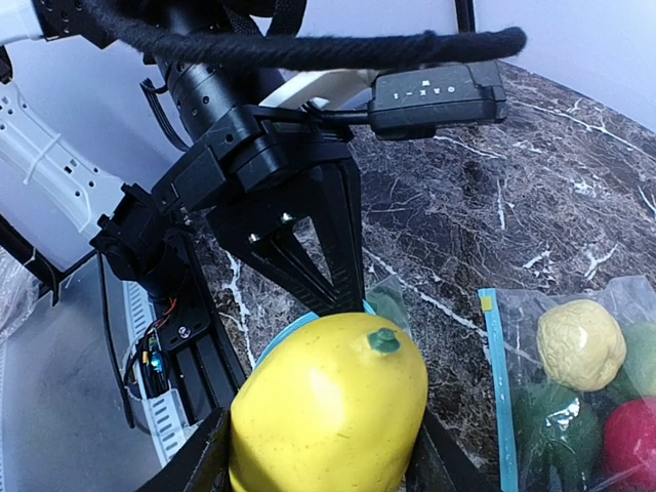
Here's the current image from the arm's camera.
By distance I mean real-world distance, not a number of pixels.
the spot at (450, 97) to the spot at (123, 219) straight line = 334 millimeters.
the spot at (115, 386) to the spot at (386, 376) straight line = 422 millimeters.
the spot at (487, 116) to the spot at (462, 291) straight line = 257 millimeters.
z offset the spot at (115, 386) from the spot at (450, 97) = 256 millimeters.
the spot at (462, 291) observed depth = 330 millimeters.
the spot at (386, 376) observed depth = 72 millimeters.
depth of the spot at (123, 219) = 329 millimeters.
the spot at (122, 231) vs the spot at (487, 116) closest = The spot at (487, 116).
